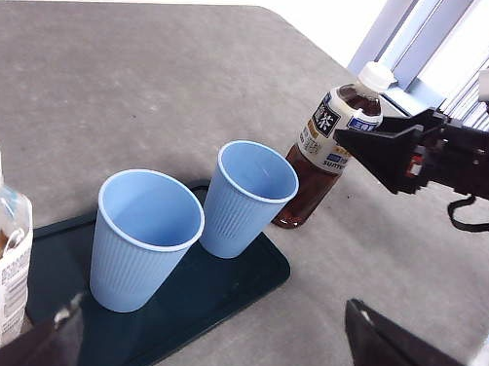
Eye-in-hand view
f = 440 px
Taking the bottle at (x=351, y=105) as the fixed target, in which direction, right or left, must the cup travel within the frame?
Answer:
right
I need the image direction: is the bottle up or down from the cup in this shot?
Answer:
up
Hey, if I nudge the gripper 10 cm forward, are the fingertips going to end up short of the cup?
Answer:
Yes
